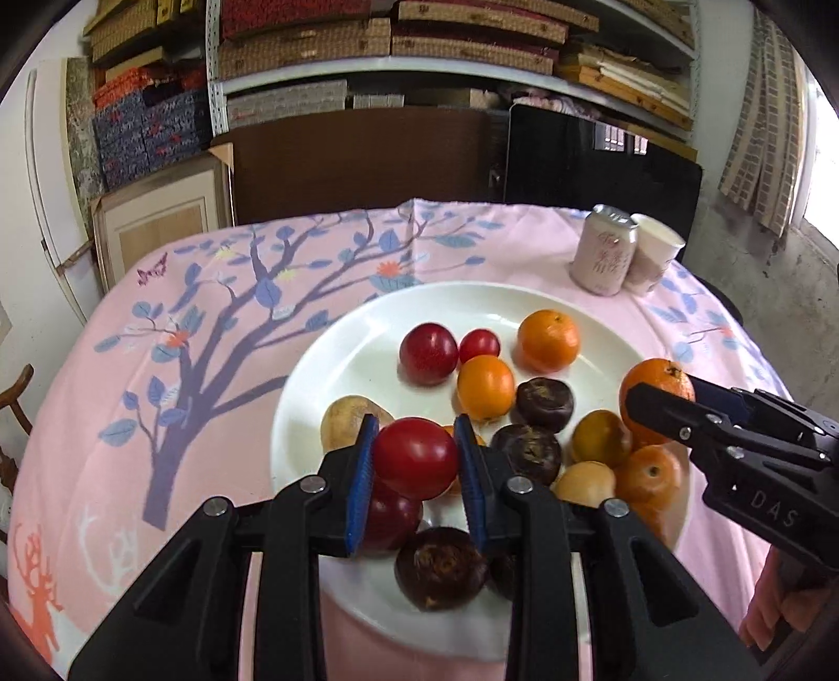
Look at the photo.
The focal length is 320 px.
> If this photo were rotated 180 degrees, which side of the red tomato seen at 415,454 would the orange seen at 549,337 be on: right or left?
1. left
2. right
1. left
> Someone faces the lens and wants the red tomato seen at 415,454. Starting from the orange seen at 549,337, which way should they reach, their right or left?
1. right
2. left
1. right
